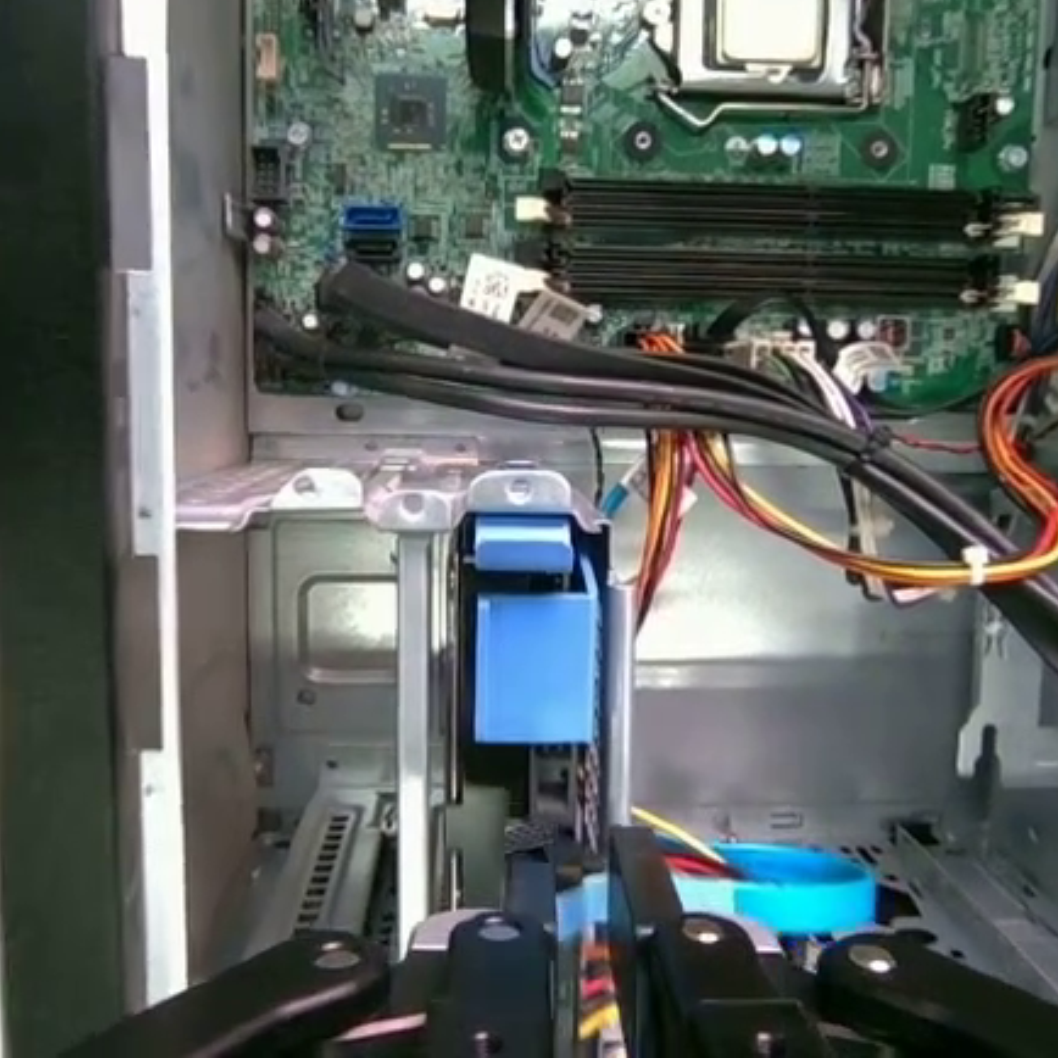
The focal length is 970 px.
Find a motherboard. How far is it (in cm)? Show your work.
Pixel: (617, 113)
Edge pixels: (255, 140), (1030, 146)
Size in pixels = sqrt((1030 - 255)**2 + (146 - 140)**2) = 775 px
Actual size ~ 24.3 cm
Depth = focal length * actual size / size in pixels = 970 * 24.3 / 775 = 30.4 cm
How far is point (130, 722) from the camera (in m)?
0.15
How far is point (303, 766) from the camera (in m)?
0.32
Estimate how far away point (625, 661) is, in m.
0.18
